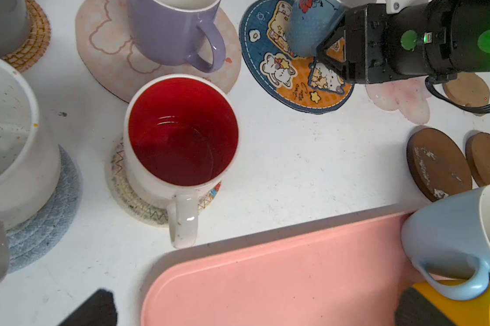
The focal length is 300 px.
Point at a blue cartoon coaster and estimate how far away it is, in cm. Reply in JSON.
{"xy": [297, 80], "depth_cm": 38.7}
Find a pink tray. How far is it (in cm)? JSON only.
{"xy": [269, 322], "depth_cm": 26.3}
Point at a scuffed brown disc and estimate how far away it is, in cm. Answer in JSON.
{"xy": [437, 164], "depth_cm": 41.3}
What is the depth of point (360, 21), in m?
0.264
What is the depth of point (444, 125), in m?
0.470
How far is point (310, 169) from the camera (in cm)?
34.5
